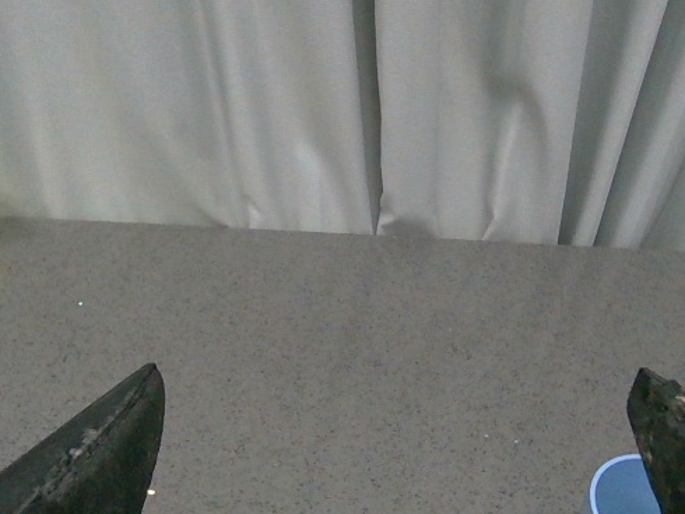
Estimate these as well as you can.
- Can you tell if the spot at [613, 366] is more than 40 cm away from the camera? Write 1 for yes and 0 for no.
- 1
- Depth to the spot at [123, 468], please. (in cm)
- I'd say 8.1 cm.
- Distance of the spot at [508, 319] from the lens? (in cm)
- Looks like 56.9 cm.
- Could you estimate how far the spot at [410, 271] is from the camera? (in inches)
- 25.4 in, roughly.
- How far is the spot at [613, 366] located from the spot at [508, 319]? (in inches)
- I'd say 4.2 in.
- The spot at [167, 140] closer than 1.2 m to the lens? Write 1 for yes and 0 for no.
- 1
